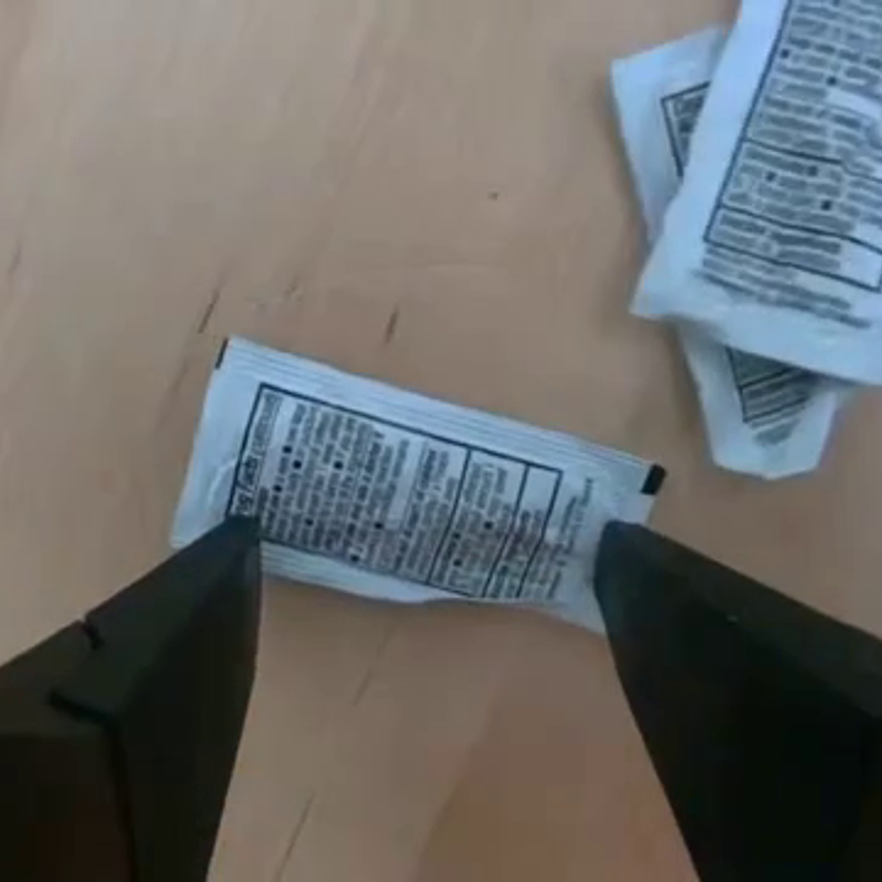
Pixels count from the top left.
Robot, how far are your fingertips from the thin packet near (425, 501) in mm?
11 millimetres
